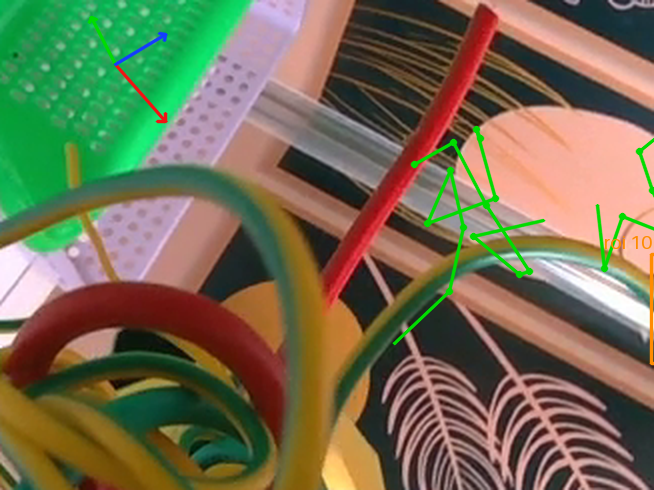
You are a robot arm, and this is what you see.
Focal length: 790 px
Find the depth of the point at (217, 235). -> 84.6 cm.
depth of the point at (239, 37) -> 72.1 cm.
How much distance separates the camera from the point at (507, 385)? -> 85.0 cm.
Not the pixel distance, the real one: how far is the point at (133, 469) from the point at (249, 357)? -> 1.5 cm.
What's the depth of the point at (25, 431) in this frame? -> 6.5 cm.
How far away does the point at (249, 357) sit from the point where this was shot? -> 7.4 cm.
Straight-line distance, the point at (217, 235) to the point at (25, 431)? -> 78.7 cm.
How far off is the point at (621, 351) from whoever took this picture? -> 89.2 cm.
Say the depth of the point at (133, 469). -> 6.5 cm.
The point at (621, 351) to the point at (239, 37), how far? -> 52.9 cm.
